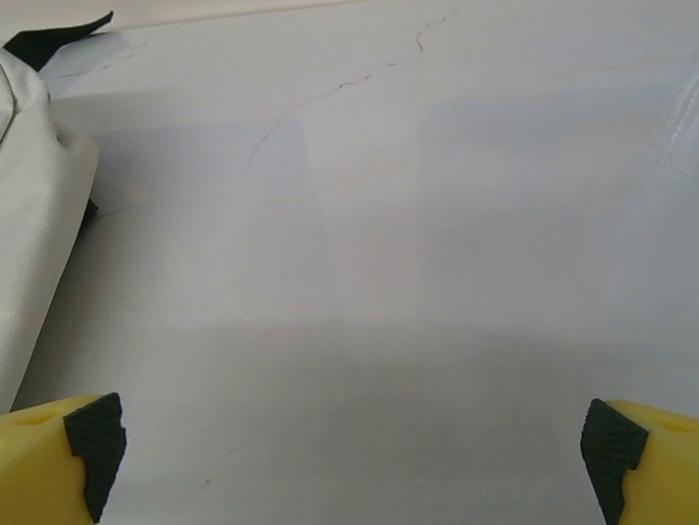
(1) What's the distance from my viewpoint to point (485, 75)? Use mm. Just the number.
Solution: 280
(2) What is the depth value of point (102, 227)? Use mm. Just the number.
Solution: 234
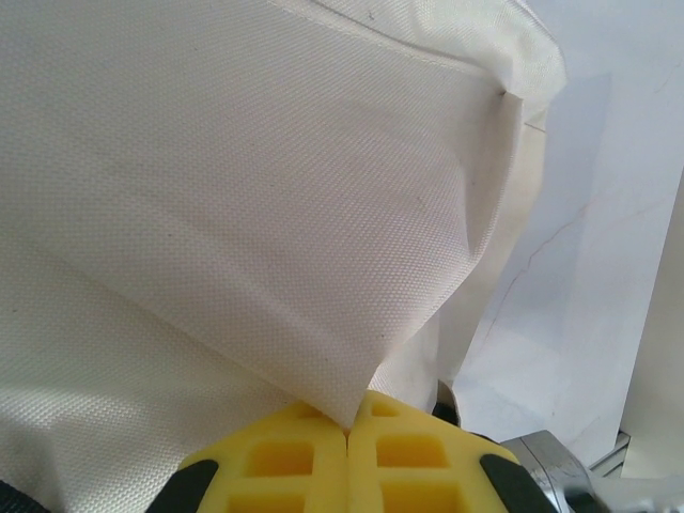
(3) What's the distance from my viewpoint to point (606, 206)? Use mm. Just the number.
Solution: 397
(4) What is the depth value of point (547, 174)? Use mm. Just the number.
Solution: 333
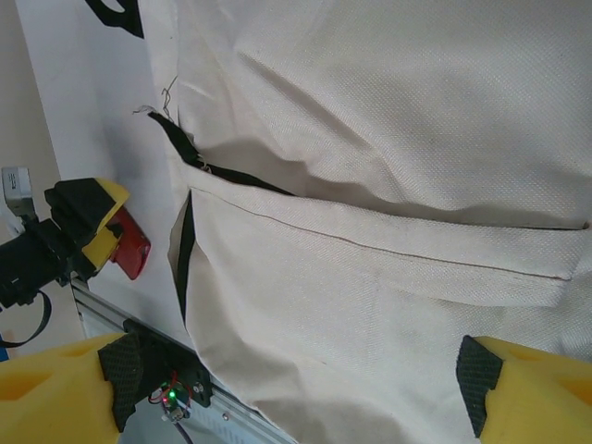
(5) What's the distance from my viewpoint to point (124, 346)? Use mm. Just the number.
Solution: 87
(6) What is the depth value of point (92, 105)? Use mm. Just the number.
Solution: 457
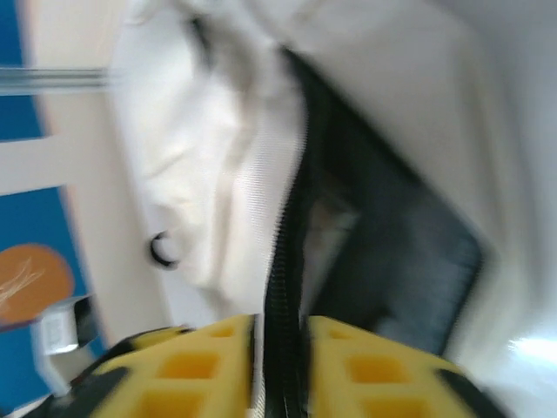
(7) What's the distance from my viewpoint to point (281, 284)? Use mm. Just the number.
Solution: 90
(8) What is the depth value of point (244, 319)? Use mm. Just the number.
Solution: 86
